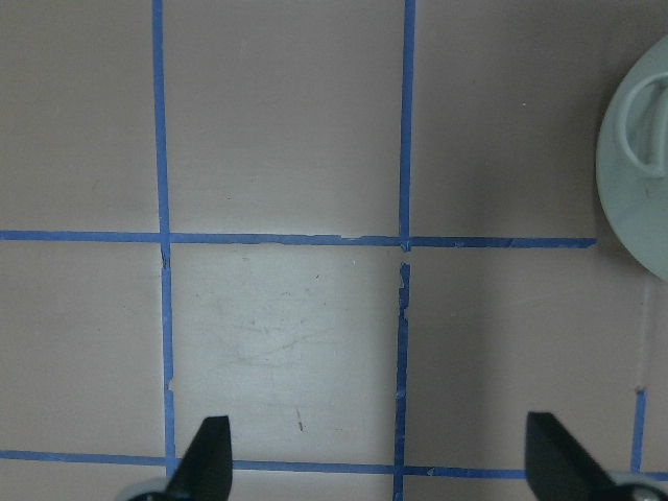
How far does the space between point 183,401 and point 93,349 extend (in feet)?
0.356

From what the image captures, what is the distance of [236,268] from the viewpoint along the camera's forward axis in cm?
48.7

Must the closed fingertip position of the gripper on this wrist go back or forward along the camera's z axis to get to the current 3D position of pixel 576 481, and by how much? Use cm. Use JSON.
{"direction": "back", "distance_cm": 4.7}

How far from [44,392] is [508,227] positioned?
1.681ft

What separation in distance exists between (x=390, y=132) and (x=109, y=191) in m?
0.286

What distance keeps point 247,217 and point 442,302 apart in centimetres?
21.1

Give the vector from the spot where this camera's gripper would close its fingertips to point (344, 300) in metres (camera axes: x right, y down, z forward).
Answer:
(-0.005, -0.008, 0.326)

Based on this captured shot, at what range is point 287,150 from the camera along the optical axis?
47.1 centimetres

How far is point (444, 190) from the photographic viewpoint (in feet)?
1.537

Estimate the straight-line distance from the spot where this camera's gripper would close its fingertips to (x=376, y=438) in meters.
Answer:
0.370

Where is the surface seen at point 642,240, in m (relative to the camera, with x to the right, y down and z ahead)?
(0.265, -0.008, 0.421)

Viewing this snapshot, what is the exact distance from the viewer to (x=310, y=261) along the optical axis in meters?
0.483

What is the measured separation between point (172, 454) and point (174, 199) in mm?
271

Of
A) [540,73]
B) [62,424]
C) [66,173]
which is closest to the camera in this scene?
[540,73]

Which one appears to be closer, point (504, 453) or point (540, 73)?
point (540, 73)

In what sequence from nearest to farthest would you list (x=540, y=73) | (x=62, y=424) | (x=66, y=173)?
(x=540, y=73), (x=66, y=173), (x=62, y=424)

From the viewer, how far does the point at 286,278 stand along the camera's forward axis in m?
0.486

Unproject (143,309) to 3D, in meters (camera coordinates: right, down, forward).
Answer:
(-0.201, 0.062, 0.497)

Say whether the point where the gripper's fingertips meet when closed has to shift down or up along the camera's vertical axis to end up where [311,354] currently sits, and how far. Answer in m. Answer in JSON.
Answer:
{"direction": "down", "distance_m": 0.049}

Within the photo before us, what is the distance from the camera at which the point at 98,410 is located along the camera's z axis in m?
0.513

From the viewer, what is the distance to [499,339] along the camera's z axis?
484 mm

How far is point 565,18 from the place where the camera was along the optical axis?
0.443m

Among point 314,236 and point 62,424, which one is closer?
point 314,236

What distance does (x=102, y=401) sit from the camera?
512mm

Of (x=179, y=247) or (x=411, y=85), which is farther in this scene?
(x=179, y=247)

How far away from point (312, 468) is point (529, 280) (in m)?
0.296

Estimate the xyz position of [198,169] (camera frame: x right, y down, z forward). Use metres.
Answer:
(-0.138, -0.079, 0.477)
